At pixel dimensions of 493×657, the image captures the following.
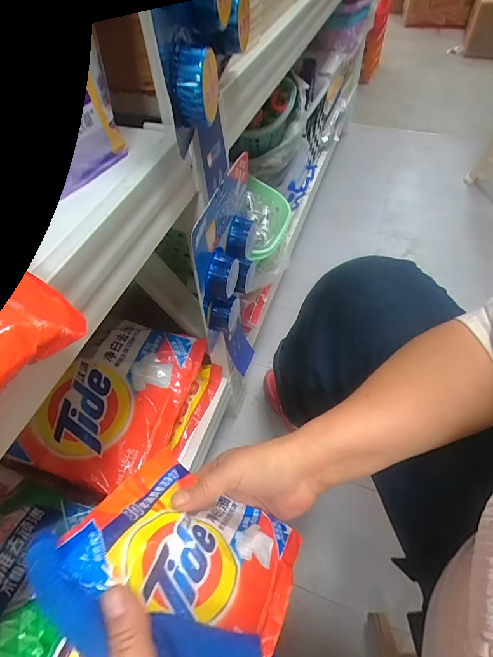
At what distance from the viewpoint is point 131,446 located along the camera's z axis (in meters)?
0.518

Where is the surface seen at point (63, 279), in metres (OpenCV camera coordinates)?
(-0.116, -0.031, 0.236)

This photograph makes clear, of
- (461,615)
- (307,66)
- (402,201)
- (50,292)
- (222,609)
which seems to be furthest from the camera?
(402,201)

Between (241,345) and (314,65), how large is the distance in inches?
33.30

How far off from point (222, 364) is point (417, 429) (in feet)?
1.347

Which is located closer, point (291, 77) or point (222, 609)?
point (222, 609)

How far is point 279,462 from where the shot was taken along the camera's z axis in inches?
12.40

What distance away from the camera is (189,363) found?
0.594m

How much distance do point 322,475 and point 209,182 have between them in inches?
11.97

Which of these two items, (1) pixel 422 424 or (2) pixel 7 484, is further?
(2) pixel 7 484

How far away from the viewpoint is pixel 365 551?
2.195 feet

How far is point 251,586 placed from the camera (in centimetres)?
27.7

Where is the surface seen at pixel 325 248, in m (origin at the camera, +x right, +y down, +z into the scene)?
(0.231, -0.235, 1.083)

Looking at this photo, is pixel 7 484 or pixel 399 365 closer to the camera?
pixel 399 365

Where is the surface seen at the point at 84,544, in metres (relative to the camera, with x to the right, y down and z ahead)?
(-0.112, 0.149, 0.256)

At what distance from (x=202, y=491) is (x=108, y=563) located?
85 millimetres

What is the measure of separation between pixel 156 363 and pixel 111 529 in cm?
32.2

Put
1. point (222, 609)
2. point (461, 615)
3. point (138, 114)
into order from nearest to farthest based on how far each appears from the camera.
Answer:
point (222, 609), point (461, 615), point (138, 114)

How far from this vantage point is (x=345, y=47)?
46.18 inches

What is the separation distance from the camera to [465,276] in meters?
1.031

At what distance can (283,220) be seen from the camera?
67.0 cm

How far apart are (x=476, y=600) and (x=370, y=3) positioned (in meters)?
1.663

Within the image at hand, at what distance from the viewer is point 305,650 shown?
55.4 cm
